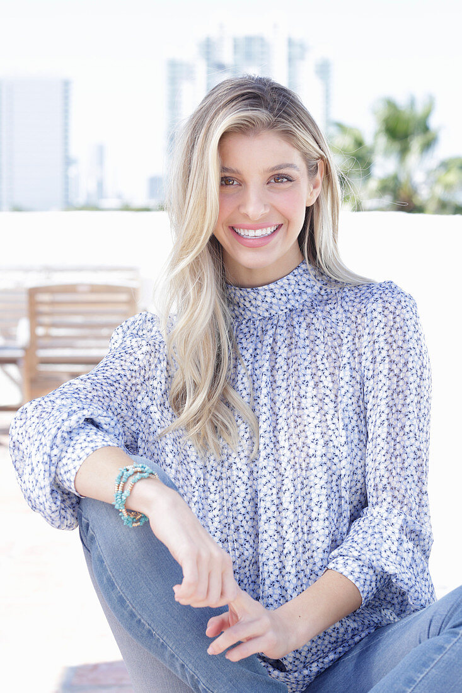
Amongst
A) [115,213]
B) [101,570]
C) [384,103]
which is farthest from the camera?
[384,103]

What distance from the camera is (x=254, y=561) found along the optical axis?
4.62 feet

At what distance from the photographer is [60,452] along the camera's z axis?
1232 millimetres

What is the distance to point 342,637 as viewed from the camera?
132 centimetres

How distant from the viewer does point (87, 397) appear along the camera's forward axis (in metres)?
1.36

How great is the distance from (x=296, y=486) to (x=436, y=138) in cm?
2177

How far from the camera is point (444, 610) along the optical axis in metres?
1.03

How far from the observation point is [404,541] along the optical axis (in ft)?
4.17

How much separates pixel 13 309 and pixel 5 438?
72.9 inches

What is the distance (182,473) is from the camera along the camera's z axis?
146 centimetres

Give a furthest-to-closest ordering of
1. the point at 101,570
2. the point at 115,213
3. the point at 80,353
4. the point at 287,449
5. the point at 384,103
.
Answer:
the point at 384,103 → the point at 115,213 → the point at 80,353 → the point at 287,449 → the point at 101,570

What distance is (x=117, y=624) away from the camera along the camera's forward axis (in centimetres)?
123

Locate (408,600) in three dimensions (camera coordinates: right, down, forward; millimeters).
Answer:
(306, 437, 1270)

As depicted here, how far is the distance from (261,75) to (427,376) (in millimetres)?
713

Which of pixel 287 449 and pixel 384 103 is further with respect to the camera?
pixel 384 103

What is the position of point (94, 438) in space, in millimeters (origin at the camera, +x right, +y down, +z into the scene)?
(-230, 154, 1237)

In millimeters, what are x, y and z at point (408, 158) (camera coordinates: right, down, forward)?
(5041, -5355, 20984)

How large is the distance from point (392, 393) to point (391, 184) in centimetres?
2065

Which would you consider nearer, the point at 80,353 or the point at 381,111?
the point at 80,353

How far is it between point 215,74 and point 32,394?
134 inches

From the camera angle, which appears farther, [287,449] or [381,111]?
[381,111]

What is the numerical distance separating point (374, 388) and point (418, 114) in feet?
71.3

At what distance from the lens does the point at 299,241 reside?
159cm
